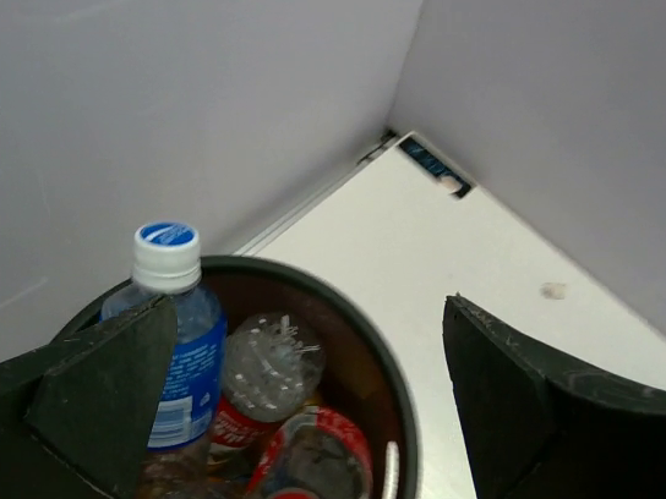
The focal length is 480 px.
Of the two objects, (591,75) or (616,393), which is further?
(591,75)

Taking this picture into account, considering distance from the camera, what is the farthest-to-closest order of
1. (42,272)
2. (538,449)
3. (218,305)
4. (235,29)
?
(42,272)
(235,29)
(218,305)
(538,449)

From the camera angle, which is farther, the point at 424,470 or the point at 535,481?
the point at 424,470

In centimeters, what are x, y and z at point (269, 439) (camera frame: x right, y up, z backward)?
(-4.0, -12.2, -30.5)

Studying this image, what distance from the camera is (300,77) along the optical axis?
430 mm

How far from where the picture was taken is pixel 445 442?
47.1 cm

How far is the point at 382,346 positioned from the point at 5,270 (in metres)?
0.262

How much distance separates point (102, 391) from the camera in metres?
0.100

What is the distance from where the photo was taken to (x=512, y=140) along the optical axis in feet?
1.769

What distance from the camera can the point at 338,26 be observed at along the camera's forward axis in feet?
1.371

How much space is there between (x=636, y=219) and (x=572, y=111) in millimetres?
129

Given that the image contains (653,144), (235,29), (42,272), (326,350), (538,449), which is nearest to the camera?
(538,449)

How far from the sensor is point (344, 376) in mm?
292

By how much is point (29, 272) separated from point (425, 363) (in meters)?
0.371

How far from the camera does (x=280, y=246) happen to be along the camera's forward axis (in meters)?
0.545

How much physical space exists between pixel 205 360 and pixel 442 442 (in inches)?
12.61

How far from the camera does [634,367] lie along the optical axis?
53.2cm

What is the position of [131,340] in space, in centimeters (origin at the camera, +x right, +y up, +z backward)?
(-4.9, -2.2, -11.5)

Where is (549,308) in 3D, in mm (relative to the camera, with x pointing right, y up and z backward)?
(248, -68, -552)

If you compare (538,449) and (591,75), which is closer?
(538,449)

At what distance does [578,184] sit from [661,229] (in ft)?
0.291

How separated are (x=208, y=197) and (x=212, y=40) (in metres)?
0.165

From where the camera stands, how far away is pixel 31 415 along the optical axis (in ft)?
0.252
